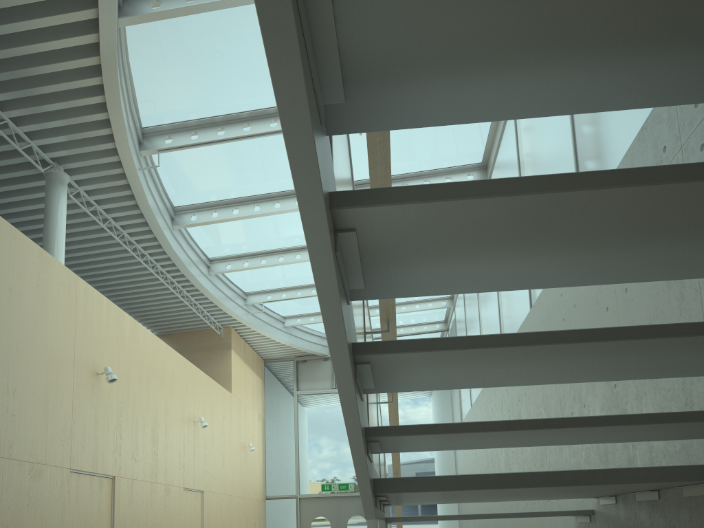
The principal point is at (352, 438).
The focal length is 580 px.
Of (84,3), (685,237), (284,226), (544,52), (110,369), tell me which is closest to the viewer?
(544,52)

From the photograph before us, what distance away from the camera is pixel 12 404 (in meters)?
5.06

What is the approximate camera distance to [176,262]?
8724 millimetres

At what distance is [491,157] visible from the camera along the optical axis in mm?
7682

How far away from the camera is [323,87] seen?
1.03 meters

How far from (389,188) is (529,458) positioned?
5.46 m

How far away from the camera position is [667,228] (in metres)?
1.28

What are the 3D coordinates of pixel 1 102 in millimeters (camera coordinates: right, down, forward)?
(-3223, -3092, 5374)

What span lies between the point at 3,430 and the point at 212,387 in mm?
5821

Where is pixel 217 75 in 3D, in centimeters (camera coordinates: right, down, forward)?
(-135, -366, 588)

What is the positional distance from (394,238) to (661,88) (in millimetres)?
558

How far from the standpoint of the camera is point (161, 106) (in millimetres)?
6223

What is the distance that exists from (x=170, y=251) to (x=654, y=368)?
7809 millimetres

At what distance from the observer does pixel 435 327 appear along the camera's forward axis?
48.5 ft

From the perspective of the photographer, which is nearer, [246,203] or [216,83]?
[216,83]

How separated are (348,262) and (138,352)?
6859mm

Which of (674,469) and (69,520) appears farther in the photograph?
(69,520)

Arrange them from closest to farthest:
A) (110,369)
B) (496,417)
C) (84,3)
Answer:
(84,3) → (110,369) → (496,417)

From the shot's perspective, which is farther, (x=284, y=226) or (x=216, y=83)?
(x=284, y=226)

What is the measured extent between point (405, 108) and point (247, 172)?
7223 mm

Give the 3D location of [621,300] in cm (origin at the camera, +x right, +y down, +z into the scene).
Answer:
(164, -84, 355)

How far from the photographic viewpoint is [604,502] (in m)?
3.99

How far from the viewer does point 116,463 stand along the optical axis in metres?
6.87
